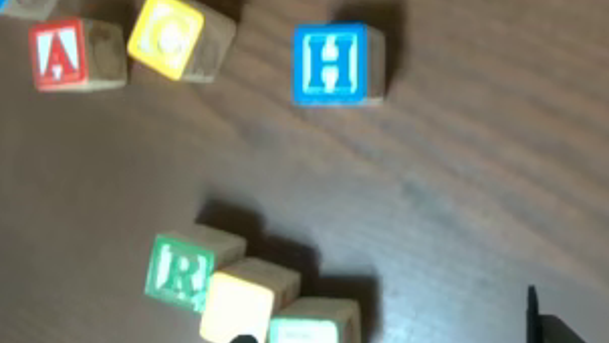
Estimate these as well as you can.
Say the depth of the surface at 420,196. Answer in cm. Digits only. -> 28.0
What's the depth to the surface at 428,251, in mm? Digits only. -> 281
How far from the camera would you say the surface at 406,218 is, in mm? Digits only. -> 283
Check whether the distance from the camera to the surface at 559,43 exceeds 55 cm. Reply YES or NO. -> NO
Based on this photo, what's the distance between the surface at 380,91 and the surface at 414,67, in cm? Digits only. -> 1.9
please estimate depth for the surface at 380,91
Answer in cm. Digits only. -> 27.2
